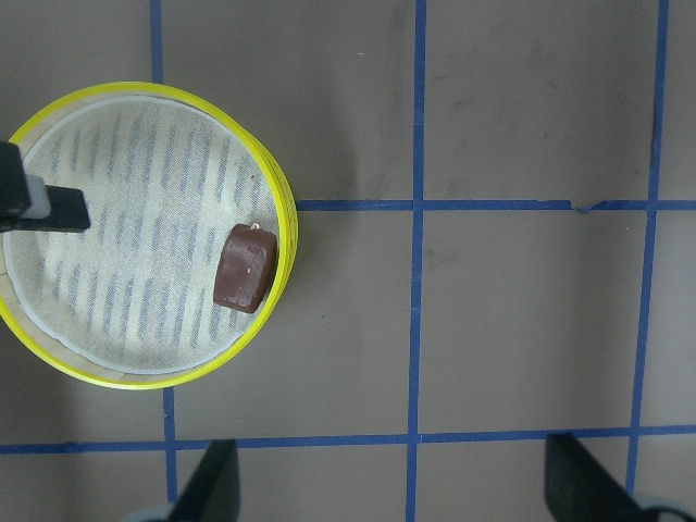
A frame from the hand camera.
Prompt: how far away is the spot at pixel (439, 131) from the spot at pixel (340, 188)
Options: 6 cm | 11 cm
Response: 11 cm

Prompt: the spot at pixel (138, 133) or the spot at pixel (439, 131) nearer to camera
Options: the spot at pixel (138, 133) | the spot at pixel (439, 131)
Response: the spot at pixel (138, 133)

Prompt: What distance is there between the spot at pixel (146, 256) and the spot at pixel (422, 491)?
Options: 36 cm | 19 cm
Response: 36 cm

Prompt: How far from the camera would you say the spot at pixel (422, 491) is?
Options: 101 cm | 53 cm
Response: 53 cm

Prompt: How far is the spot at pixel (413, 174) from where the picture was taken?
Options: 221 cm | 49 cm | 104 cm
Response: 49 cm

